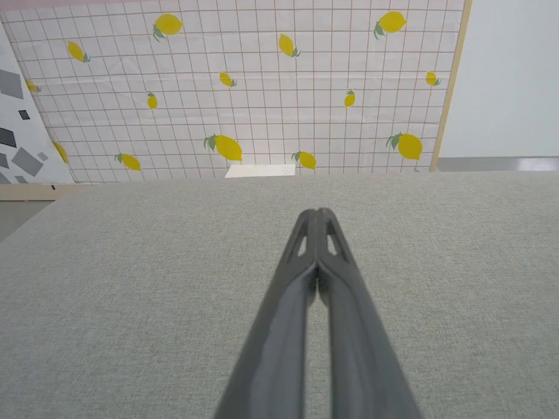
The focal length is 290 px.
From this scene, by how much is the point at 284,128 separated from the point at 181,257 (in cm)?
69.1

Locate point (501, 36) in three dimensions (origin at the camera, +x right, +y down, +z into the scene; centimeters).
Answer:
(71.8, -56.3, 85.0)

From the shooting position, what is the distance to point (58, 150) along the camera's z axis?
1.048 m

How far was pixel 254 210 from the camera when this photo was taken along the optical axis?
391 millimetres

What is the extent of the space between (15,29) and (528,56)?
5.165 feet

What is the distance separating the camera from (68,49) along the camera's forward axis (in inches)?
33.45

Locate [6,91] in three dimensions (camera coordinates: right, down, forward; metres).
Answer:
(-0.842, -0.364, 0.929)

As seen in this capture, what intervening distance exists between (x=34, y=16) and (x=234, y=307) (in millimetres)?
1029

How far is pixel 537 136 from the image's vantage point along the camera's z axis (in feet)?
3.367

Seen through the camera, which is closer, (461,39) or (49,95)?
(461,39)

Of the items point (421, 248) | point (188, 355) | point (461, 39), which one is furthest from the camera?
point (461, 39)

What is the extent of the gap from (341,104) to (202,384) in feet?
2.721

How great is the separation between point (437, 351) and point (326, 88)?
79.1cm

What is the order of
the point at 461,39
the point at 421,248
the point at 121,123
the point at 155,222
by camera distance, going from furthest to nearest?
the point at 121,123 > the point at 461,39 > the point at 155,222 > the point at 421,248

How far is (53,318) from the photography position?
281 millimetres

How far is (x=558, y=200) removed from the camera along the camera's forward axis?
0.352 m

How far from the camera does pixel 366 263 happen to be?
0.294 meters

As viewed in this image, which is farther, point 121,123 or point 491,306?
point 121,123

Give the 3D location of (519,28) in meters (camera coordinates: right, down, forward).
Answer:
(0.768, -0.583, 0.832)

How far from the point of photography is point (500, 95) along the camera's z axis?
0.958 m

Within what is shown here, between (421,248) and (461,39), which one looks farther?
(461,39)

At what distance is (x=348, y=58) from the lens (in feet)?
2.625

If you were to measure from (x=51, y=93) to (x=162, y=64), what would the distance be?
1.234 feet
